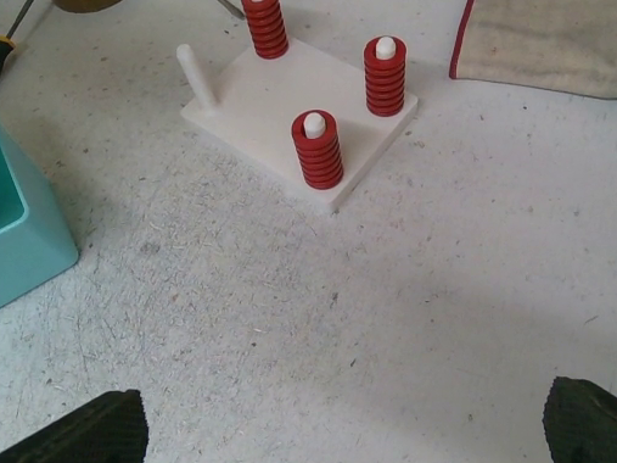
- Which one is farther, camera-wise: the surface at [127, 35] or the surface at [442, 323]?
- the surface at [127, 35]
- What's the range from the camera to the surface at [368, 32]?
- 0.435 m
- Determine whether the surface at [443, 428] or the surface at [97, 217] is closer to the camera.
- the surface at [443, 428]
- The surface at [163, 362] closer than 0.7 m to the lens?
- yes
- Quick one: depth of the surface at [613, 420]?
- 0.068 m
